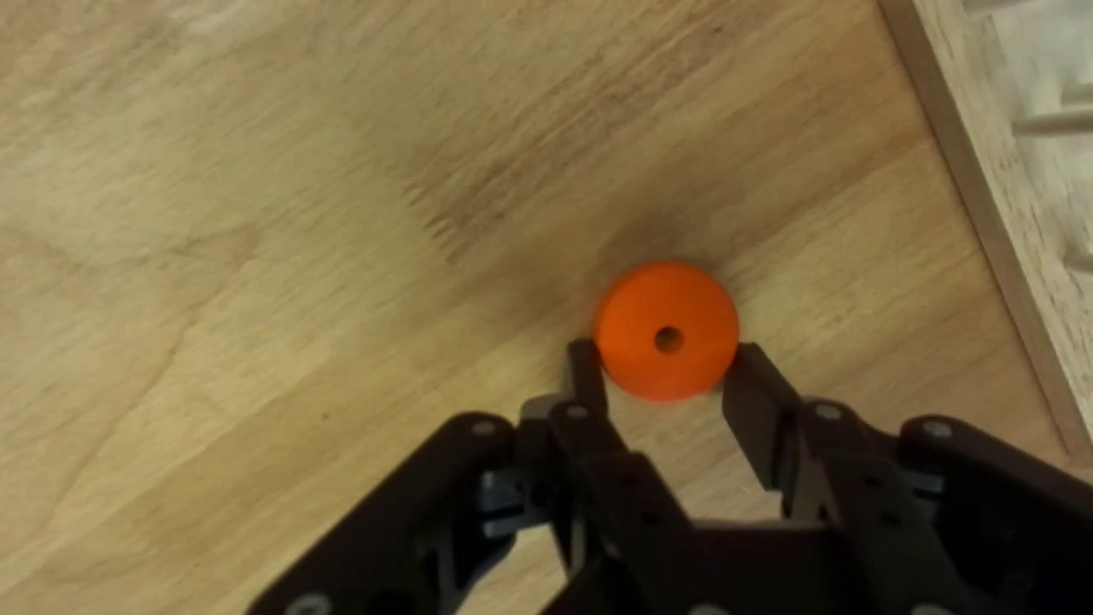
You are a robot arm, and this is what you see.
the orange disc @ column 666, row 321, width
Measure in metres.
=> About 0.035m across.
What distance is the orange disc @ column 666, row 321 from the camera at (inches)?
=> Around 6.1in.
